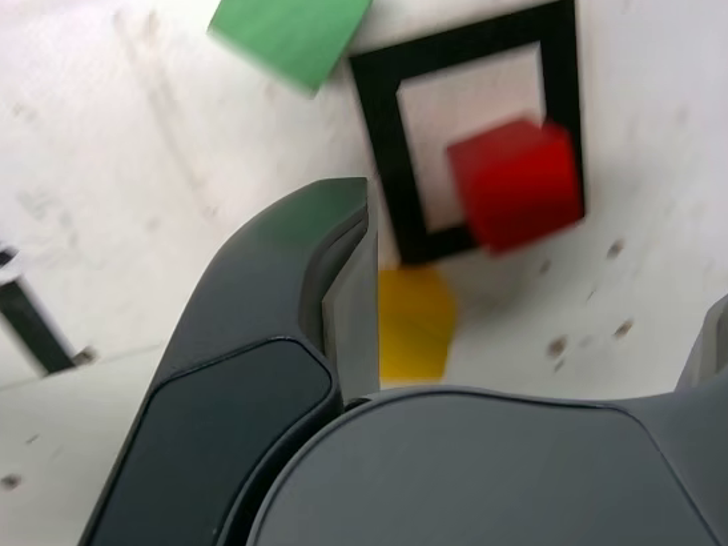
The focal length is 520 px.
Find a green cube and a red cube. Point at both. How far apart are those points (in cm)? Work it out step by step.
Green cube: pixel (292, 8), depth ≈ 16.0 cm
Red cube: pixel (517, 176), depth ≈ 18.8 cm
Gap in the image plane ≈ 9.2 cm
Depth gap = 18.8 - 16.0 = 2.8 cm
Straight-line distance = √(gap in the image plane² + depth gap²) = √(9.2² + 2.8²) = 9.6 cm
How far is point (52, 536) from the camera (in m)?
0.30
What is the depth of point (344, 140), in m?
0.22
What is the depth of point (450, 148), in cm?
21.7
